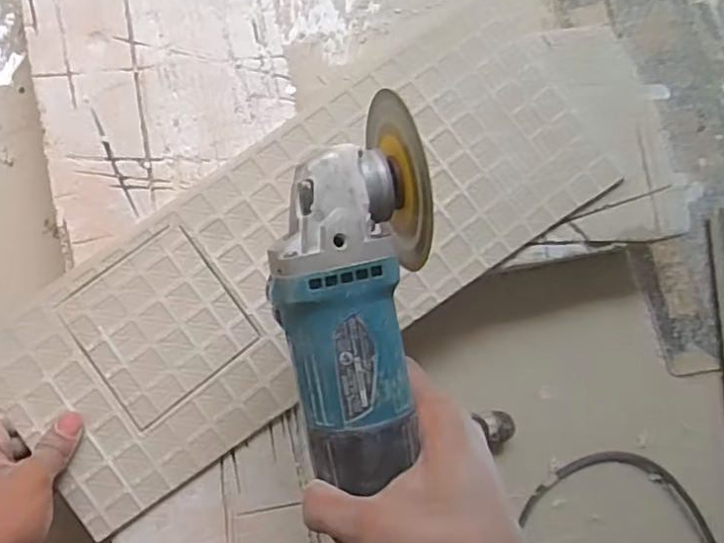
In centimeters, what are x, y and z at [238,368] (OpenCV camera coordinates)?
(-9.3, 7.3, 46.1)

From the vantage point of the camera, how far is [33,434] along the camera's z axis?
414 millimetres

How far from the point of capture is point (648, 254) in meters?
0.65

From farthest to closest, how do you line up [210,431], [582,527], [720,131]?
[720,131], [582,527], [210,431]

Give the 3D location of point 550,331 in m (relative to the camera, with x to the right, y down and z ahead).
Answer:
(0.166, 0.054, 0.608)

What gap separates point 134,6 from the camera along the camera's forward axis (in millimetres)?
479

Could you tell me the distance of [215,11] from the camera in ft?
1.63

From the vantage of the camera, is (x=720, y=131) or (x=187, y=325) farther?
(x=720, y=131)

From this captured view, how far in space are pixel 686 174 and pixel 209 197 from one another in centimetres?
46.2

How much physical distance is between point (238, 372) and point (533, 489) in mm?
296

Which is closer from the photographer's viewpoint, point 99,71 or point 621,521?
point 99,71

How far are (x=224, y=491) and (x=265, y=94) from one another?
1.012 feet

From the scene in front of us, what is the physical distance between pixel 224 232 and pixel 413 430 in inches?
8.46

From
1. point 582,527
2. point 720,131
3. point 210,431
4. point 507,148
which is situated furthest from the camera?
point 720,131

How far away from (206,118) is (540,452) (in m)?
0.41

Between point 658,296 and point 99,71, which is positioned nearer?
point 99,71

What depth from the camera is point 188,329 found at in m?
0.45

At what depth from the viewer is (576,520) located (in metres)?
0.59

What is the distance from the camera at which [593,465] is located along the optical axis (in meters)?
0.60

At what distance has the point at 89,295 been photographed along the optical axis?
43.7 cm

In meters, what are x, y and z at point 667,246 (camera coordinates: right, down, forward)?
(0.281, -0.024, 0.647)

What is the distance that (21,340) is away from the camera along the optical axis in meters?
0.42

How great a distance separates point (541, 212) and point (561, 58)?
0.13 metres
